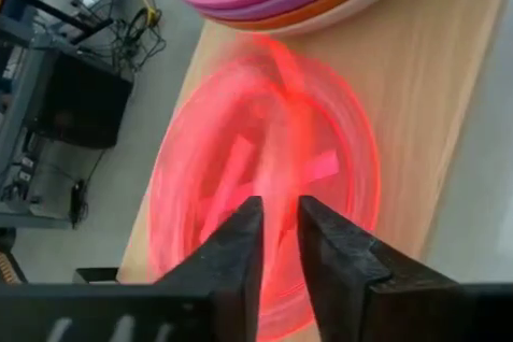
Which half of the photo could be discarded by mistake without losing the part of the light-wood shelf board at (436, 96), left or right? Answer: left
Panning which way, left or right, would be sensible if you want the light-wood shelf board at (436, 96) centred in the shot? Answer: right
